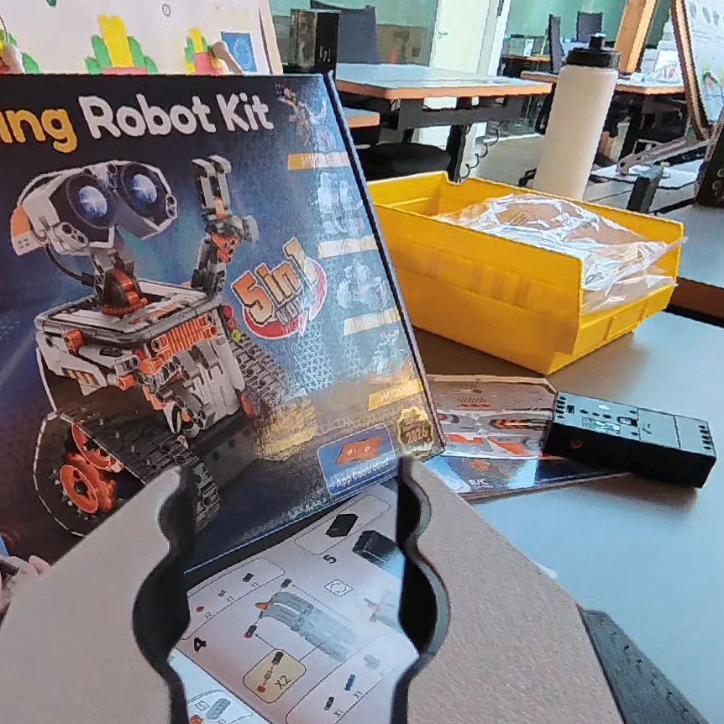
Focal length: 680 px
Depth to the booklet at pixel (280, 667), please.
0.272 m
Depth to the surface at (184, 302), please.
0.326 m
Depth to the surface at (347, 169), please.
0.421 m
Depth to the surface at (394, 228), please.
0.683 m
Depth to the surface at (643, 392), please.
0.608 m
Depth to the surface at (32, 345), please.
0.275 m
